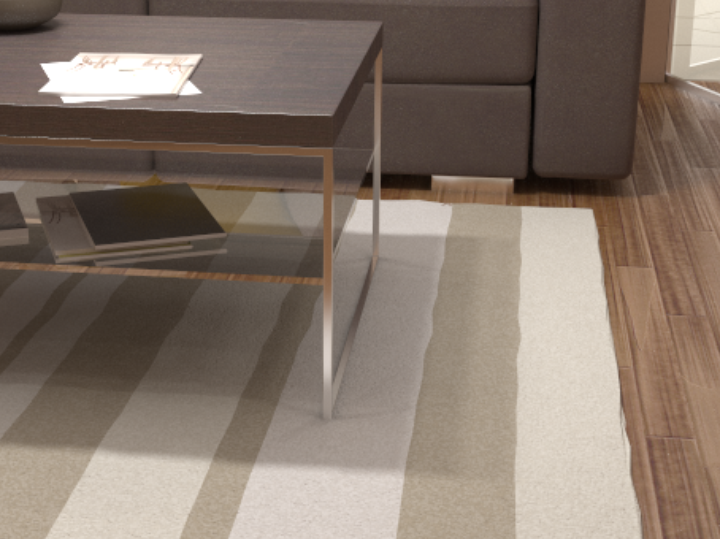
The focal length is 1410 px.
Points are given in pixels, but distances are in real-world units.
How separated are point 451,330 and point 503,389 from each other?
11.4 inches

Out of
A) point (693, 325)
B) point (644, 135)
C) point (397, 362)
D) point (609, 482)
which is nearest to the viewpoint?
point (609, 482)

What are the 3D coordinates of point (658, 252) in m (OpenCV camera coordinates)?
(0.71, -0.04, 3.35)

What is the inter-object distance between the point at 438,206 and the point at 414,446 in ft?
4.47

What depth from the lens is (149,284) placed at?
3.09m

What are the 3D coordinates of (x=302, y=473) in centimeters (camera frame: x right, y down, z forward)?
(-9, 33, 230)

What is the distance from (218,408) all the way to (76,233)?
42 cm

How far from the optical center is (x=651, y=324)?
2939mm

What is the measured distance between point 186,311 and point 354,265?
0.46m

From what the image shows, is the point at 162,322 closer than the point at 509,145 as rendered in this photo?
Yes

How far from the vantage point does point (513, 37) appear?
3.60m

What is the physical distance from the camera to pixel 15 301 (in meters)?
2.99

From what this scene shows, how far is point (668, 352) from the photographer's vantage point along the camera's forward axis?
2.80 meters

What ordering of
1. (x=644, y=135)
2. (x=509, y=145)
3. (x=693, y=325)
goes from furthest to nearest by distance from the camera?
(x=644, y=135) → (x=509, y=145) → (x=693, y=325)

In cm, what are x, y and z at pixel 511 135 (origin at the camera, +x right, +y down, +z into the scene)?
(40, -35, 369)

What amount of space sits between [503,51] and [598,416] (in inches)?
54.2

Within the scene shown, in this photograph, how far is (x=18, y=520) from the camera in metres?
2.14

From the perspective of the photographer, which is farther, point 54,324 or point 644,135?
point 644,135

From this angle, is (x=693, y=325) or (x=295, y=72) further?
(x=693, y=325)

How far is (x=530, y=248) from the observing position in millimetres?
3354

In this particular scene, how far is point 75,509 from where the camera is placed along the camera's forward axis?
7.15 ft

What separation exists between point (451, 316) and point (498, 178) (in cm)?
92

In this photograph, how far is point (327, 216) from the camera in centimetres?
235
